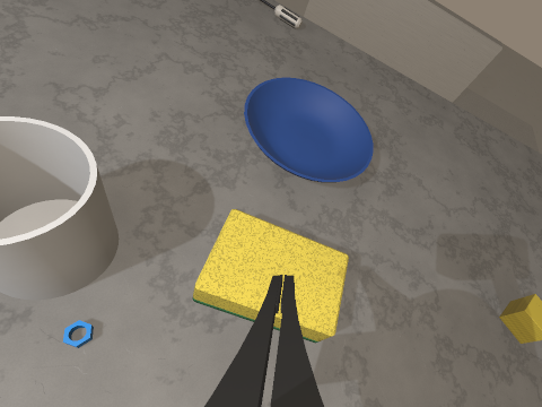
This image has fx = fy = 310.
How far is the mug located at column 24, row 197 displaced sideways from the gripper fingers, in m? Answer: Centering the tool tip on the mug located at column 24, row 197 calls for a sideways translation of 0.173 m left.
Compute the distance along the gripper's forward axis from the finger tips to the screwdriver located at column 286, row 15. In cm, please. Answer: Moving straight along its axis, the tool tip reaches the level of the screwdriver located at column 286, row 15 after 37.2 cm.
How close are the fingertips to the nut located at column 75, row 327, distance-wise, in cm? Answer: Right now, the nut located at column 75, row 327 is 14.2 cm from the gripper tips.
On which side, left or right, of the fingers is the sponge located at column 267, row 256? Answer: Horizontally, the sponge located at column 267, row 256 is offset from the gripper to the left.
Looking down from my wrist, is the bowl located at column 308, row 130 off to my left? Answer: no
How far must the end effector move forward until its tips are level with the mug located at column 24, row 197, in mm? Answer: The forward distance from the fingertips along the tool axis to the mug located at column 24, row 197 is 75 mm.
